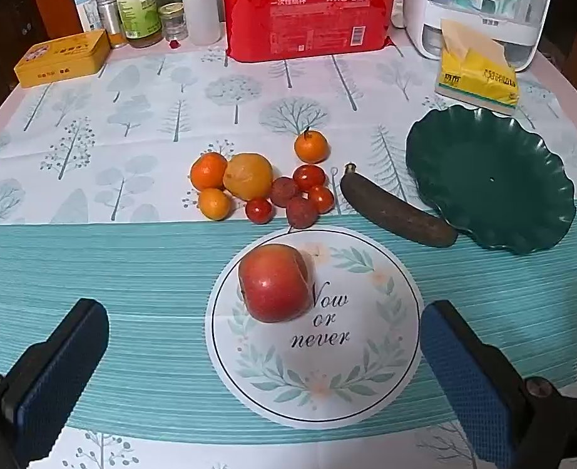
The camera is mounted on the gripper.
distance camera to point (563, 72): 1789 millimetres.
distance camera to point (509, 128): 472 millimetres.
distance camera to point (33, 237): 388 millimetres.
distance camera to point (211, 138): 484 millimetres.
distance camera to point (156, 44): 644 millimetres.
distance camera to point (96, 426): 278 millimetres.
